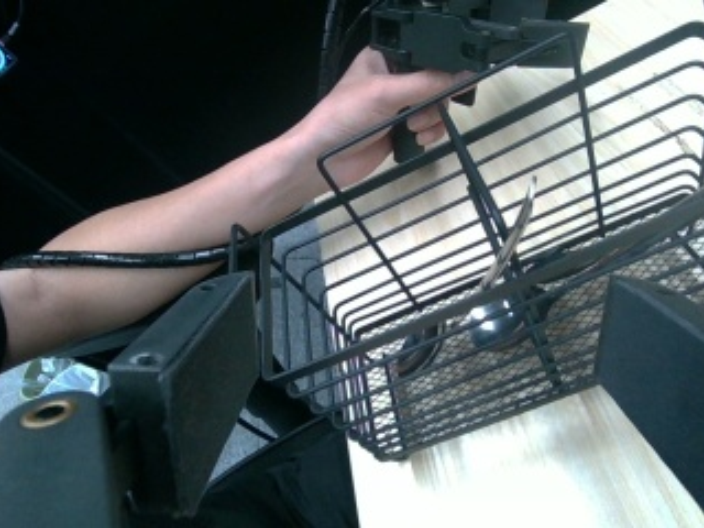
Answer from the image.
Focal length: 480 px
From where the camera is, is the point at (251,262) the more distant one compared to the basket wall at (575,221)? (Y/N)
Y

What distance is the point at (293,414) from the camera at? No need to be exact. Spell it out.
twenty-two inches

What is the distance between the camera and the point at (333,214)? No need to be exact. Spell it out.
seventeen inches

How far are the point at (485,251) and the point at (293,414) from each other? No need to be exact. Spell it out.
fourteen inches

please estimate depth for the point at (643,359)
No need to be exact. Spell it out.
three inches

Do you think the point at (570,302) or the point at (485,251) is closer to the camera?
the point at (570,302)

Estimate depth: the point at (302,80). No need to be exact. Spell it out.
forty-five inches

